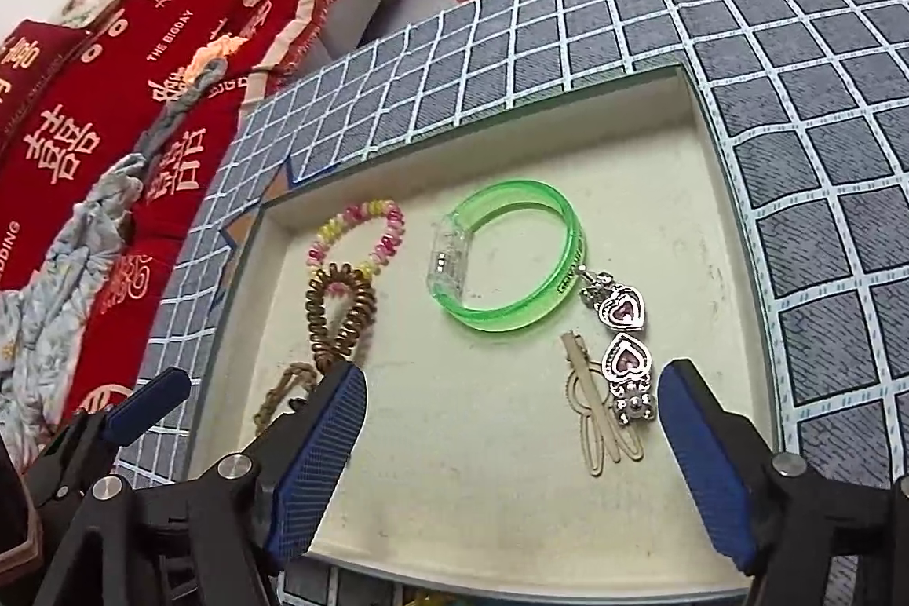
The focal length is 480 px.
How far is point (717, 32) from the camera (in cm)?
25.3
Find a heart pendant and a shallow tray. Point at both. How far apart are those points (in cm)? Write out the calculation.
Heart pendant: pixel (625, 361), depth ≈ 17.5 cm
Shallow tray: pixel (468, 489), depth ≈ 17.7 cm
Gap across the image ≈ 8.1 cm
Depth gap = 17.7 - 17.5 = 0.2 cm
Distance = √(gap across the image² + depth gap²) = √(8.1² + 0.2²) = 8.1 cm
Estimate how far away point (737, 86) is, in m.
0.22
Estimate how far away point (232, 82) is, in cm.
108.1
